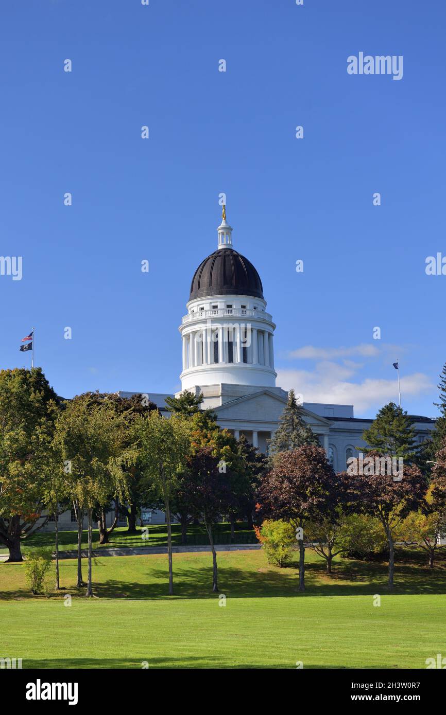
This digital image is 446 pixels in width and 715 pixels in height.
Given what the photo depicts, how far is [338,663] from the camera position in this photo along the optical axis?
13227mm

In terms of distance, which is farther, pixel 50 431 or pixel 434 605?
pixel 50 431

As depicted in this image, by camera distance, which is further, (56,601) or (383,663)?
(56,601)

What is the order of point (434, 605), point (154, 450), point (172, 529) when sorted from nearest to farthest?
1. point (434, 605)
2. point (154, 450)
3. point (172, 529)

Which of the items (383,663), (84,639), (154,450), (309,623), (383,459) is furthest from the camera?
(383,459)

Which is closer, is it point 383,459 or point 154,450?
point 154,450

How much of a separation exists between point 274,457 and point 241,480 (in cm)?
367

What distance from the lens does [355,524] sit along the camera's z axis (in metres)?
55.3

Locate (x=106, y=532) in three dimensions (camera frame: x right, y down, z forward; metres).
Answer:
(-10.11, 15.23, 65.94)

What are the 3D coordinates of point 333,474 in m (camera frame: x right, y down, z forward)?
(7.52, 7.90, 51.28)

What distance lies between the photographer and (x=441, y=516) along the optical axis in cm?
5797

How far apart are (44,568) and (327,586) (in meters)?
18.5

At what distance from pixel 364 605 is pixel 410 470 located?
19.6 meters

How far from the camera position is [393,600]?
39406 mm

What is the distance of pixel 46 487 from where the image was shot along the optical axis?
46062mm

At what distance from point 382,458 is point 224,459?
16022 mm

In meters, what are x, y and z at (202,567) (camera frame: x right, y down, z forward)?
(-1.43, 14.81, 53.28)

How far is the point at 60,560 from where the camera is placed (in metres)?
55.7

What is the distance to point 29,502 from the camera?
1901 inches

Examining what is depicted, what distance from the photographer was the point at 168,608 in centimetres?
3303

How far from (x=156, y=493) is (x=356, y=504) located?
13607mm

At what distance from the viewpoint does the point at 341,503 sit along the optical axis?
51.0m
